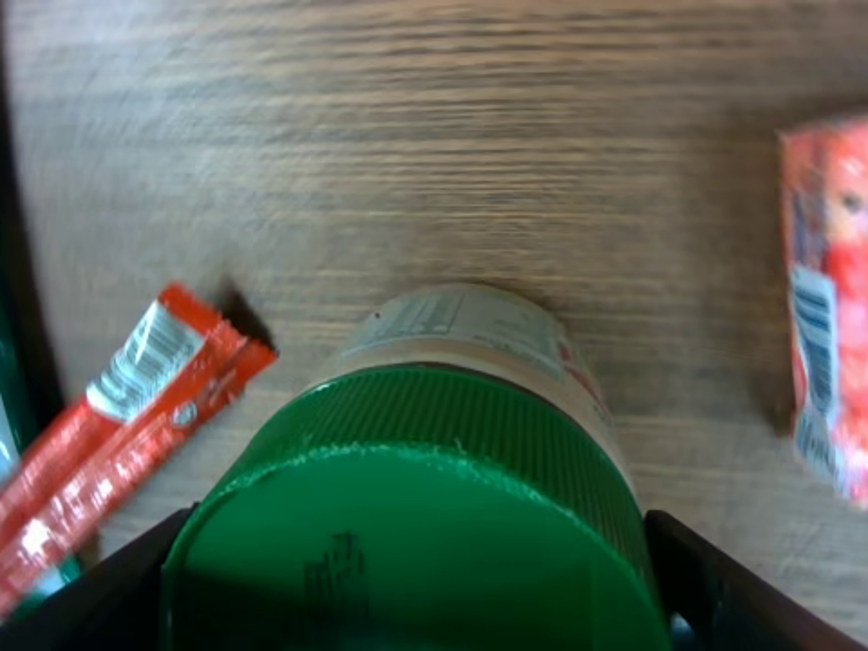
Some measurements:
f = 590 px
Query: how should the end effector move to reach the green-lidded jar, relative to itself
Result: Left by 0.0 centimetres, then up by 2.3 centimetres, then back by 2.0 centimetres
